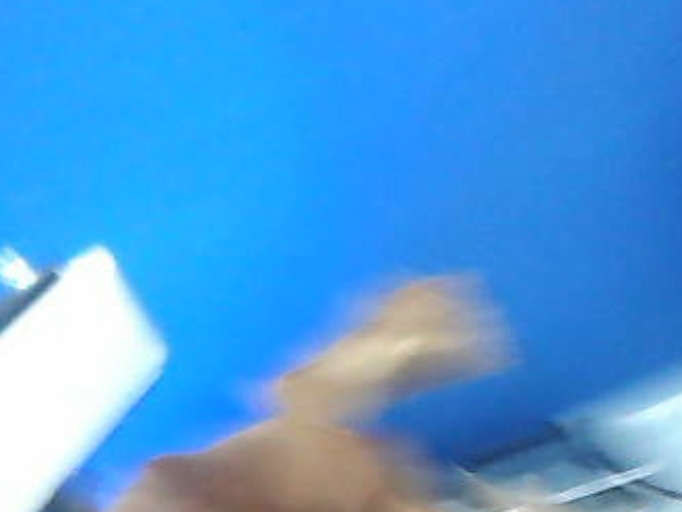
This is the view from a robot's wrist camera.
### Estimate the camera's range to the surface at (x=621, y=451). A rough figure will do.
62 centimeters

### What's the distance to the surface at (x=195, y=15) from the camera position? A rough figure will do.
41 centimeters

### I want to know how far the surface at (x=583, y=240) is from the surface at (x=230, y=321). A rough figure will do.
21 centimeters

